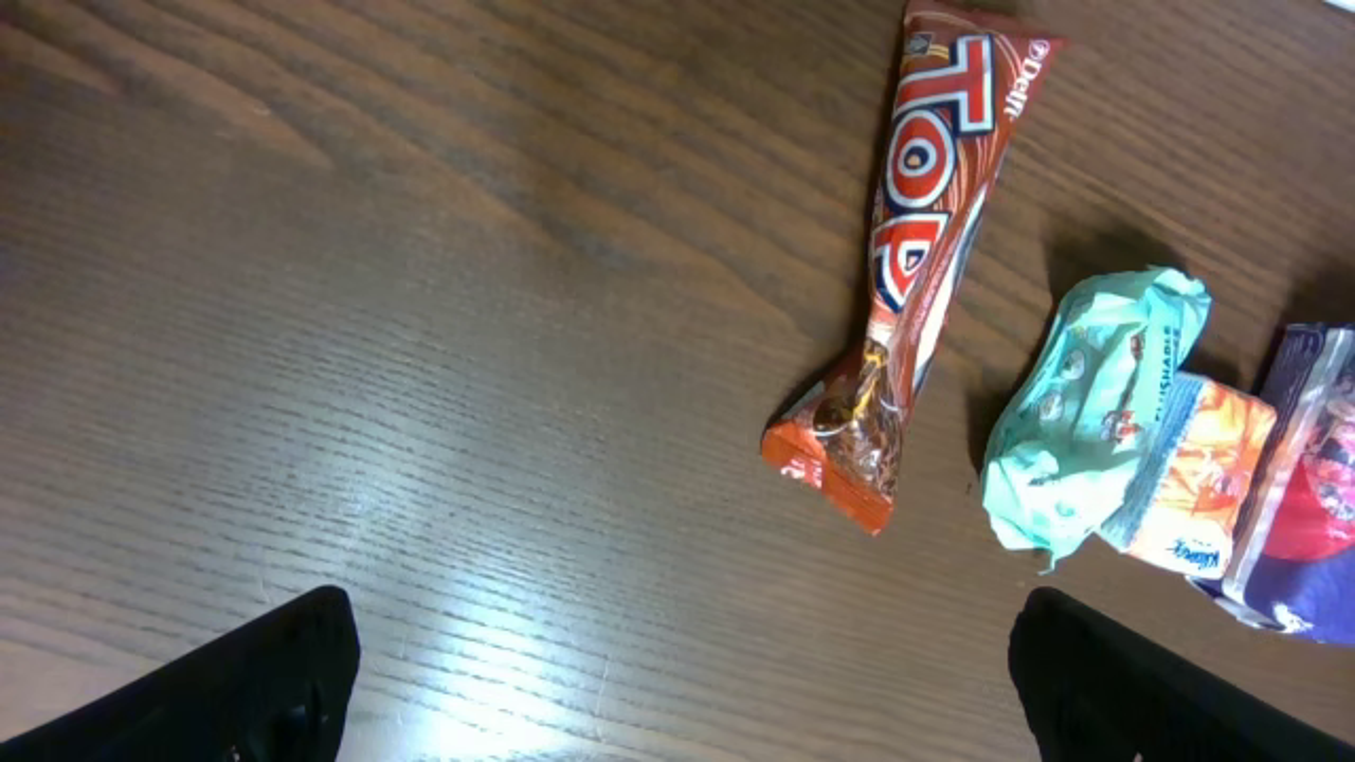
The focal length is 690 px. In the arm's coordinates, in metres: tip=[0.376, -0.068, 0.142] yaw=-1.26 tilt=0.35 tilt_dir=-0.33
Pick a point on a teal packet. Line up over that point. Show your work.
Teal packet: pixel (1074, 430)
Spot straight below the gripper: (586, 402)
Offset right in the picture: about 0.168 m
Offset up in the picture: about -0.008 m
Picture right, in the arm's axes = (cos(yaw), sin(yaw)) = (cos(-1.26), sin(-1.26)) = (0.306, -0.952)
Picture up, in the arm's axes = (-sin(yaw), cos(yaw)) = (0.952, 0.306)
Move = offset right * picture right + offset up * picture up = 0.168 * (0.306, -0.952) + (-0.008) * (0.952, 0.306) = (0.044, -0.162) m
New position = tip + move = (0.376, -0.068) + (0.044, -0.162) = (0.420, -0.230) m
Distance to move = sqrt(0.044^2 + (-0.162)^2) = 0.168 m
Already lined up (within 0.02 m)? 0.168 >= 0.02, so no
